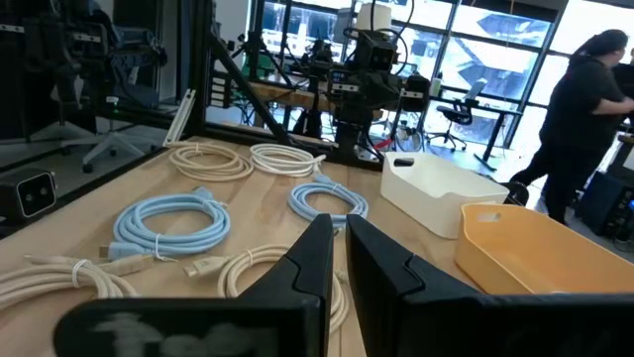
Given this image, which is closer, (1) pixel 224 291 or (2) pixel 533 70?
(1) pixel 224 291

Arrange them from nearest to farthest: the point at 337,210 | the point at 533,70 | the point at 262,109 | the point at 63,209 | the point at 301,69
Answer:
the point at 63,209, the point at 337,210, the point at 262,109, the point at 301,69, the point at 533,70

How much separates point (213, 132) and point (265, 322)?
0.789m

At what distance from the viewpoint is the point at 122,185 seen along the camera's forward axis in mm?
485

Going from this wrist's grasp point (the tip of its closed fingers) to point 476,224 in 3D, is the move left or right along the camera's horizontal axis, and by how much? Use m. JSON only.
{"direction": "right", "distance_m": 0.224}

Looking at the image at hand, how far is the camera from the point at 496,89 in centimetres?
420.5

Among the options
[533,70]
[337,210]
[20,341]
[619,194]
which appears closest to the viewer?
[20,341]

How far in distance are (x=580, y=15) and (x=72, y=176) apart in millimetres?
5498

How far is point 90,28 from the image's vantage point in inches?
25.73

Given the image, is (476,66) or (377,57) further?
(476,66)

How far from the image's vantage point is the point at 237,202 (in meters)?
0.499

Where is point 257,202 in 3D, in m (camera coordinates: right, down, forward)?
(-0.091, 0.040, 0.511)

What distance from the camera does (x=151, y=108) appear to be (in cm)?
81.0

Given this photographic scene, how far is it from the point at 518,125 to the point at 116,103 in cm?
474.1

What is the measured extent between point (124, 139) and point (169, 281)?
267.5cm

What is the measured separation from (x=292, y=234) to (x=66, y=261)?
249 mm

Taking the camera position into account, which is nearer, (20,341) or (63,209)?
(20,341)

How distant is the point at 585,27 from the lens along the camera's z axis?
153.67 inches

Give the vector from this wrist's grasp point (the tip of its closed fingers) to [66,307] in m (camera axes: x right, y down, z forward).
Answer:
(-0.223, 0.094, 0.165)

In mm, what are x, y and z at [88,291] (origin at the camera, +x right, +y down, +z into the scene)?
(-208, 105, 294)

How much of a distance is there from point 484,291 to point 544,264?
0.124 meters

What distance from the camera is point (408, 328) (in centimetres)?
6.2

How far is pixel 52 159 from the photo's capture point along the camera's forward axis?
7.427 feet

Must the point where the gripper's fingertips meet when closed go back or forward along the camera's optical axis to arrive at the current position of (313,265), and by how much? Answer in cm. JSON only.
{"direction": "back", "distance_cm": 3.8}

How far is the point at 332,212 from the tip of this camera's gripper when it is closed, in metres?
0.420

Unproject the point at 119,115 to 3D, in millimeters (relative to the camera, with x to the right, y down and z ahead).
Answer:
(-483, -152, 792)

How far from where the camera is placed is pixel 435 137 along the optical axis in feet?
14.083
